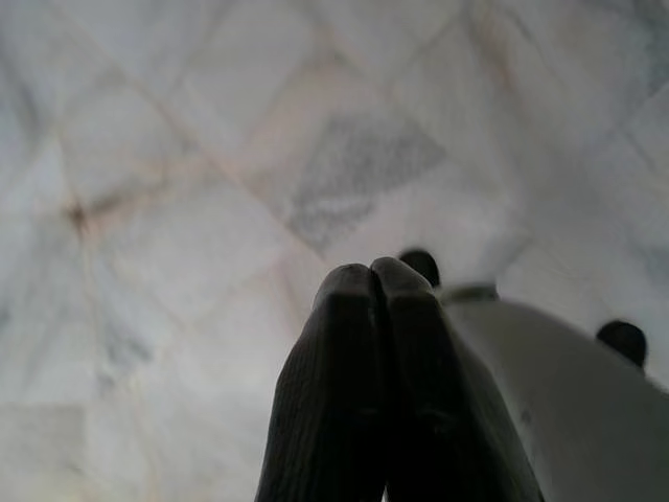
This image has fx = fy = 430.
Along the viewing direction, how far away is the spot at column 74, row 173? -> about 71.6 cm
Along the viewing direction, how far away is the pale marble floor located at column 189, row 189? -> about 67.7 cm
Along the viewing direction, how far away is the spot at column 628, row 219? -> about 60.4 cm
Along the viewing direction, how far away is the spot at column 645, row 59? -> about 60.5 cm
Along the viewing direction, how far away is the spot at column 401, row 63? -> about 64.3 cm
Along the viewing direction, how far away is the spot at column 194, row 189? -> about 67.6 cm
